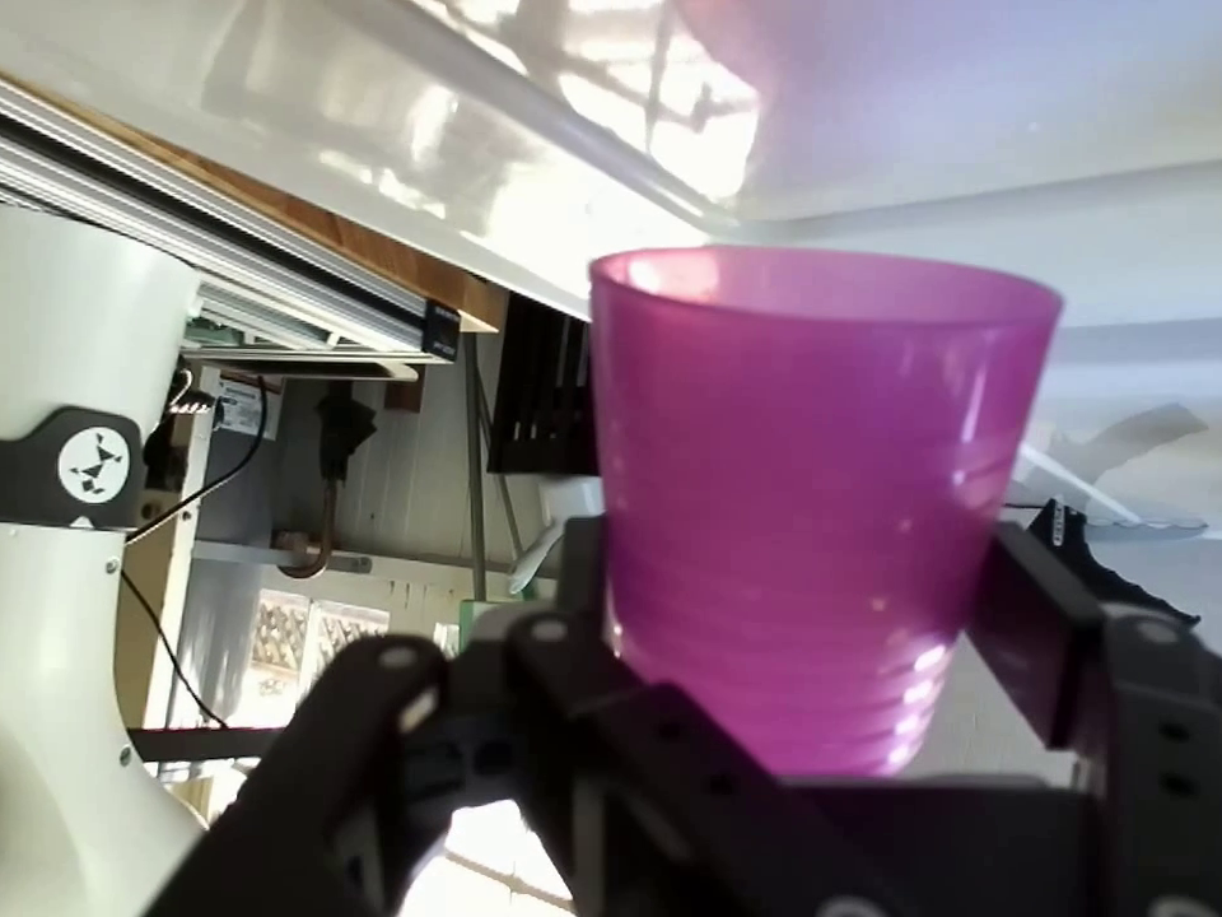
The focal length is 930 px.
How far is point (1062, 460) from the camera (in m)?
0.539
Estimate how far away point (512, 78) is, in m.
0.168
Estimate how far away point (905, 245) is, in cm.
22.2
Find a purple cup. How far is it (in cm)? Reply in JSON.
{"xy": [815, 377], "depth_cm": 12.4}
